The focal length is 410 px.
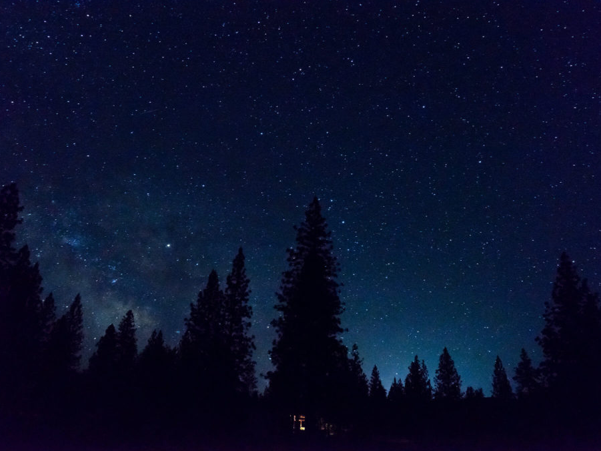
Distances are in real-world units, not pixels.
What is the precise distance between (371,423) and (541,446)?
28.2 m

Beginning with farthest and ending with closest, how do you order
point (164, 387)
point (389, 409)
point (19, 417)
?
point (389, 409)
point (164, 387)
point (19, 417)

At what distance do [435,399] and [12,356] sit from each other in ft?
215

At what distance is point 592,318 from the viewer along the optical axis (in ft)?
107

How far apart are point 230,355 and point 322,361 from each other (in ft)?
30.8

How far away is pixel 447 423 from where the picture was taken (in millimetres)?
48634

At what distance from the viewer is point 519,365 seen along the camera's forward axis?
67.9 m

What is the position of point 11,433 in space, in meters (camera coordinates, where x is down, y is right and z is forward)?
(11.13, -15.47, 21.89)

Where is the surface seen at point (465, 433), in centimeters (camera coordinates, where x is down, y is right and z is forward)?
(1984, 1577, 3856)

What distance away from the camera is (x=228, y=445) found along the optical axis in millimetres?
22329

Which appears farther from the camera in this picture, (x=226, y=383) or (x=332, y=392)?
(x=226, y=383)

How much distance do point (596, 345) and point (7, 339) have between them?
40186 millimetres

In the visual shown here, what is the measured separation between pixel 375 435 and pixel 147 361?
22774mm

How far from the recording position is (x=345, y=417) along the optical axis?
116 ft

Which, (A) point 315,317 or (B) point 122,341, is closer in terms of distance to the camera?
(A) point 315,317

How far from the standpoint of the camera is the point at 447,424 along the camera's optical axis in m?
47.9

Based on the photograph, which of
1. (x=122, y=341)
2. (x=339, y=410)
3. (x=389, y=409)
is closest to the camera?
(x=339, y=410)

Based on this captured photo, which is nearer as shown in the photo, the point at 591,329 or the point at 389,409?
the point at 591,329

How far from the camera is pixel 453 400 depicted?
65.5m

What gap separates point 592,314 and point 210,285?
33.1m

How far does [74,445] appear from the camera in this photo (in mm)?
21478

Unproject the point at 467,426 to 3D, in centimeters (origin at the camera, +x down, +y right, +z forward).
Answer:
(2196, 1818, 4410)

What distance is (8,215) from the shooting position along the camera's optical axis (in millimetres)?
26439
